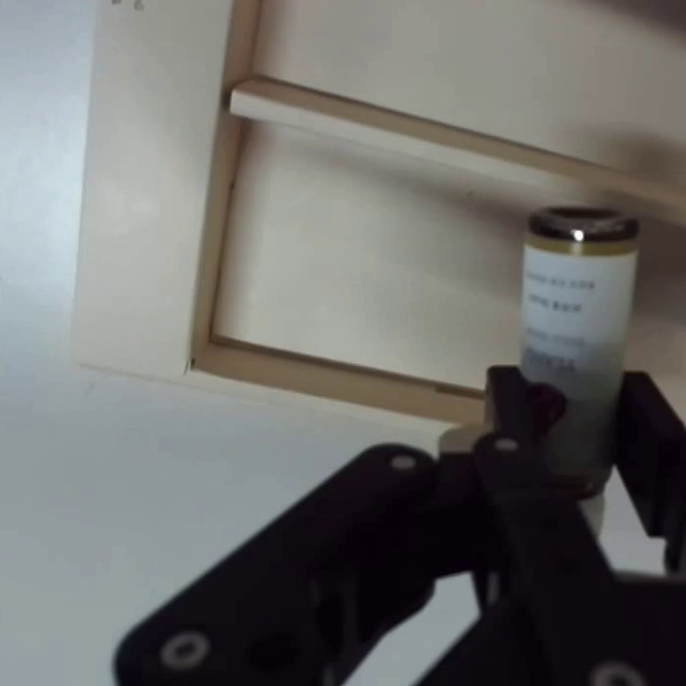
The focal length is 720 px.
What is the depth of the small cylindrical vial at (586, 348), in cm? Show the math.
Actual span ≈ 2.3 cm
Endpoints: (522, 342), (625, 353)
Span in the image = √((625 − 522)² + (353 − 342)²) = 104 px
Distance from the camera = focal length × actual span ÷ span in the image = 720 × 2.3 ÷ 104 = 15.9 cm
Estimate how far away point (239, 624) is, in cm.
8.5
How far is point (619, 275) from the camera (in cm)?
15.4
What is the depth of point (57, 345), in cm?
24.7
